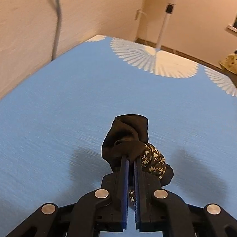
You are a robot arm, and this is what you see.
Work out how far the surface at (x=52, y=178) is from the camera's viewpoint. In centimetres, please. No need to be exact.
Approximately 16 centimetres.
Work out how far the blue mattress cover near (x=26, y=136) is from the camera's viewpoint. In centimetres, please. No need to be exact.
Approximately 19 centimetres.
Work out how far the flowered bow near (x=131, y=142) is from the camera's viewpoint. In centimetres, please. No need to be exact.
Approximately 13 centimetres.
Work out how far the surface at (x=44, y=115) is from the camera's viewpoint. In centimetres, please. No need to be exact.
Approximately 22 centimetres.
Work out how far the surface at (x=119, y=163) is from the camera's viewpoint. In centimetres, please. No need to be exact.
Approximately 12 centimetres.
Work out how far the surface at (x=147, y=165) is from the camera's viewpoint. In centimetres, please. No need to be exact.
Approximately 13 centimetres.
